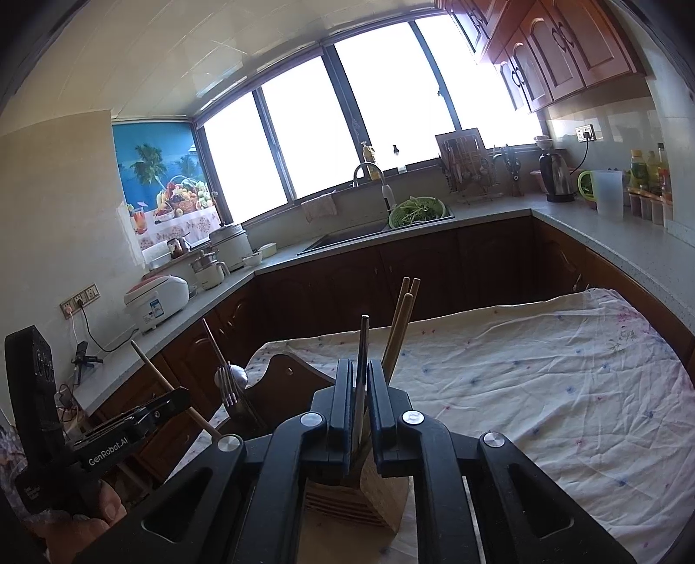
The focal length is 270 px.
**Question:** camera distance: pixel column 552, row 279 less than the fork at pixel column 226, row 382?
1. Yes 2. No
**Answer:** 2.

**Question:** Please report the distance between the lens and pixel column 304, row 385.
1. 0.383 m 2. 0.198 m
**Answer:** 2.

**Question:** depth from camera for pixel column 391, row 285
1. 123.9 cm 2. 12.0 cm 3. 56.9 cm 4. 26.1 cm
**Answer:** 1.

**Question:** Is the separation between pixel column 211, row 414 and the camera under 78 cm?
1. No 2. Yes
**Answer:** 1.

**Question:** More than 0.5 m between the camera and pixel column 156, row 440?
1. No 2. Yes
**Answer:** 2.

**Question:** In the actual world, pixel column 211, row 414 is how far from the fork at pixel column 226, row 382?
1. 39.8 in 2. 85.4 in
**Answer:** 1.

